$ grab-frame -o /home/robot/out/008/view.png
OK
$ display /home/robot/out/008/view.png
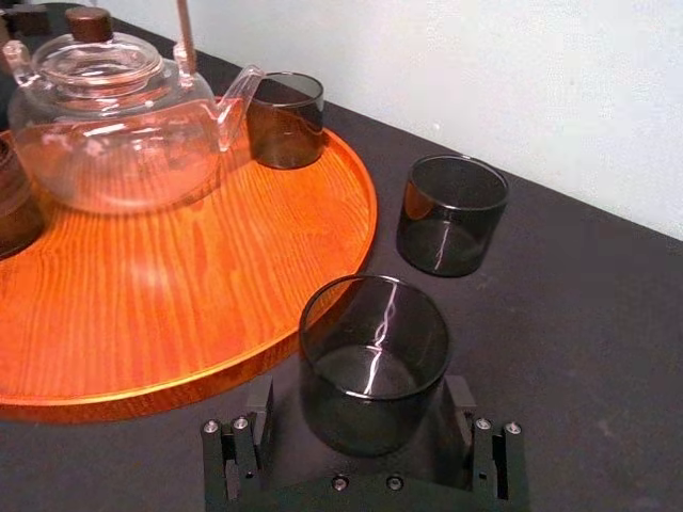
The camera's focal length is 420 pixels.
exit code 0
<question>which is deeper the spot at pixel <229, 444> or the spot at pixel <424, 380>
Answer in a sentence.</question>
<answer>The spot at pixel <424, 380> lies farther out.</answer>
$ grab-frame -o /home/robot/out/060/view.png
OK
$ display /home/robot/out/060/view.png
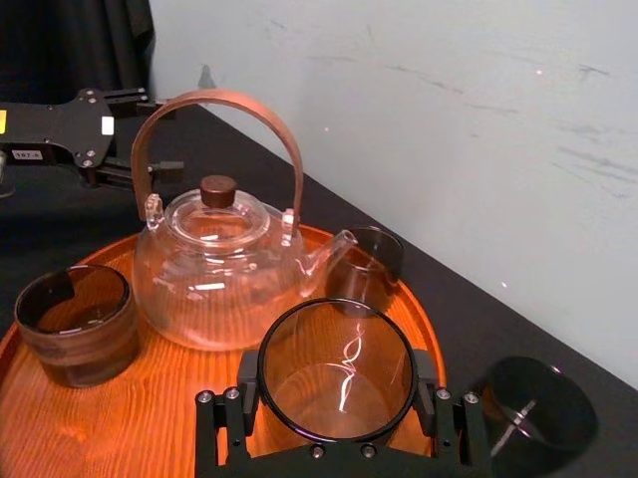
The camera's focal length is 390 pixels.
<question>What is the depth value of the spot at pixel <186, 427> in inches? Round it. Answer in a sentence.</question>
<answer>It's roughly 10 inches from the lens.</answer>
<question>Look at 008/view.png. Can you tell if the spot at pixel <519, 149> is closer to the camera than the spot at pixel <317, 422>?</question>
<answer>No.</answer>
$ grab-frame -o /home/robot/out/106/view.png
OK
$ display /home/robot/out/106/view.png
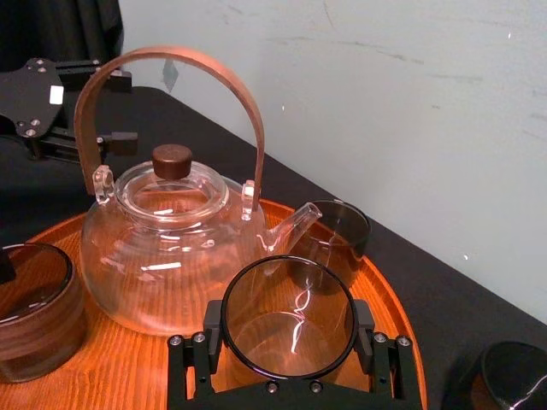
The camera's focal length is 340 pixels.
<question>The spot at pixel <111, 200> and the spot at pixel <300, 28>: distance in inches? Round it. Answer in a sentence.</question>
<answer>They're about 13 inches apart.</answer>
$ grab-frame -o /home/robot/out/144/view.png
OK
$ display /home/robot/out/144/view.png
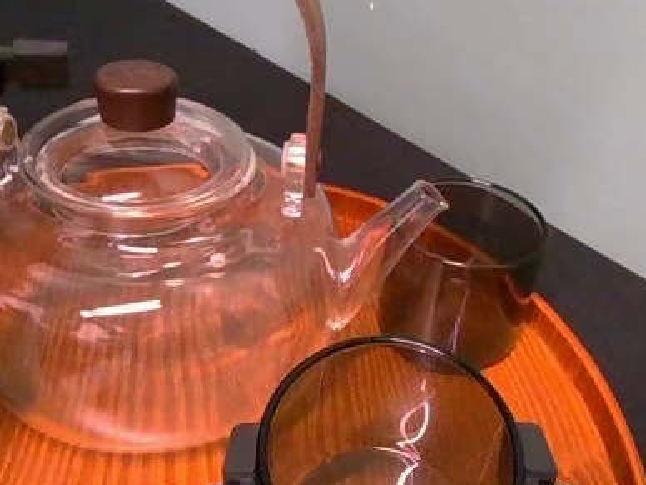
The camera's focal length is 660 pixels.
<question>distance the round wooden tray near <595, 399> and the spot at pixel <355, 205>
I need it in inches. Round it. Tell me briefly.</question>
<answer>7 inches or so.</answer>
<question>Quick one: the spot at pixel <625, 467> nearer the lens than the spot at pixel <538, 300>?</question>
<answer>Yes.</answer>
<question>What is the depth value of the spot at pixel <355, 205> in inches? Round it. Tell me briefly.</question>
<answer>15 inches.</answer>
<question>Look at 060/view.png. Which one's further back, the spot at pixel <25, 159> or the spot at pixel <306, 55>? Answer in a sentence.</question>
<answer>The spot at pixel <306, 55> lies farther out.</answer>
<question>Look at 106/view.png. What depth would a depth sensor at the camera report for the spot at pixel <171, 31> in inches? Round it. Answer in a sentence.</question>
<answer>The camera is 26 inches from the spot at pixel <171, 31>.</answer>
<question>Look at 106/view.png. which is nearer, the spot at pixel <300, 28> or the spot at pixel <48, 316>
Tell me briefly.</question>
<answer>the spot at pixel <48, 316></answer>
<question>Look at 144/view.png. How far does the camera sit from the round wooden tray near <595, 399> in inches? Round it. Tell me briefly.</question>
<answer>10 inches.</answer>
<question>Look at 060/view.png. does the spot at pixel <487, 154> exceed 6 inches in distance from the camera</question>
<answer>Yes.</answer>
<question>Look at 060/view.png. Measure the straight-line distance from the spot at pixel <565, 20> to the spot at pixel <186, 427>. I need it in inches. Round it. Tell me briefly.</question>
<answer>Close to 16 inches.</answer>
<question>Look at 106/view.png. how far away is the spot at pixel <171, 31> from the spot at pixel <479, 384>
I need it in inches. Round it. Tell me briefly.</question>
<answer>Close to 29 inches.</answer>
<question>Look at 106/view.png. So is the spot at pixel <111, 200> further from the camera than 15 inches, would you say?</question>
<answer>No.</answer>
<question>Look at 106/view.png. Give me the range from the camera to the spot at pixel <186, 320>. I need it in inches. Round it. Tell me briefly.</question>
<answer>Roughly 9 inches.</answer>
